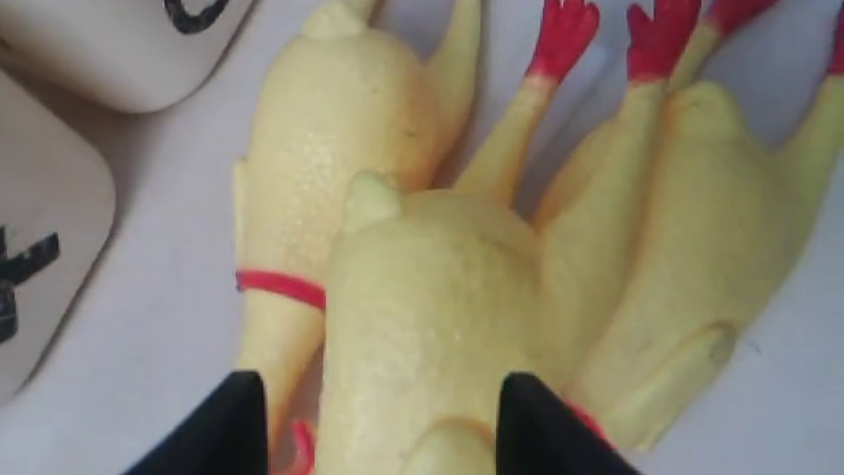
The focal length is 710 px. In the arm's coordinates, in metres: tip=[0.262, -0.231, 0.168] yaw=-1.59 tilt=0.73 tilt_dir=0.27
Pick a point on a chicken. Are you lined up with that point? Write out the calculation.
Chicken: pixel (732, 206)
Where the gripper would land if lowered straight down: (453, 445)
Gap right in the image: about 0.088 m
Gap up in the image: about 0.078 m
Image right, in the arm's axes = (cos(yaw), sin(yaw)) = (cos(-1.59), sin(-1.59)) = (-0.019, -1.000)
Image up, in the arm's axes = (-sin(yaw), cos(yaw)) = (1.000, -0.019)
Move = gap right * image right + gap up * image up = 0.088 * (-0.019, -1.000) + 0.078 * (1.000, -0.019) = (0.076, -0.089) m
New position = tip + move = (0.262, -0.231) + (0.076, -0.089) = (0.338, -0.320) m
Length of the move = sqrt(0.076^2 + (-0.089)^2) = 0.117 m
Lined up (within 0.02 m)? 0.117 >= 0.02, so no
